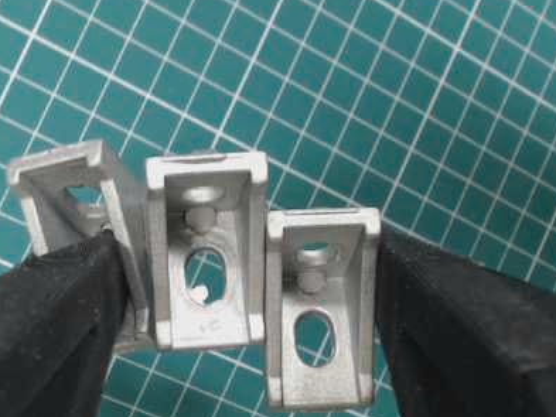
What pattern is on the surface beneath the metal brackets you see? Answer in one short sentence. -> It has a grid of pale lines.
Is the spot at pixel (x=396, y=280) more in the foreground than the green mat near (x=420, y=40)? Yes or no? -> yes
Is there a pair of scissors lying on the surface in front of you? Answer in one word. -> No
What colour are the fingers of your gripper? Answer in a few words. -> Black or dark grey
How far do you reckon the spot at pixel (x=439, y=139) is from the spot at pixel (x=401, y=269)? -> 12.2 cm
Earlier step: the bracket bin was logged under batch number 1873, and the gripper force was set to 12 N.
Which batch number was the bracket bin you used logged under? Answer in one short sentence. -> The bracket bin was logged under batch number 1873.
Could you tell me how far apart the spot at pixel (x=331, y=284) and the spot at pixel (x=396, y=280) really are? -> 2.7 cm
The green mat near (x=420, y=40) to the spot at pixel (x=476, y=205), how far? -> 4.8 cm
